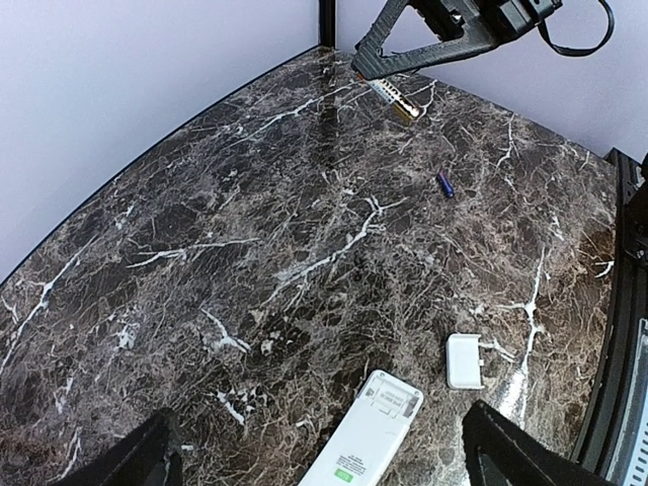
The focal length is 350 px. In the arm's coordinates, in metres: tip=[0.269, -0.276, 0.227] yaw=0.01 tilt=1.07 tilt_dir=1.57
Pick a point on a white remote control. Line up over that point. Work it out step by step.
White remote control: pixel (356, 456)
Going straight down, the gripper lands at: (322, 456)
Gap right in the image: about 0.028 m
Gap up in the image: about 0.000 m
Image right, in the arm's axes = (cos(yaw), sin(yaw)) = (cos(0.01), sin(0.01)) = (1.000, 0.010)
Image up, in the arm's axes = (-sin(yaw), cos(yaw)) = (-0.010, 1.000)
Move = gap right * image right + gap up * image up = 0.028 * (1.000, 0.010) + 0.000 * (-0.010, 1.000) = (0.028, 0.000) m
Target = tip + move = (0.269, -0.276) + (0.028, 0.000) = (0.297, -0.276) m
Distance to move = sqrt(0.028^2 + 0.000^2) = 0.028 m
Lined up to begin with (within 0.02 m)? 0.028 >= 0.02, so no
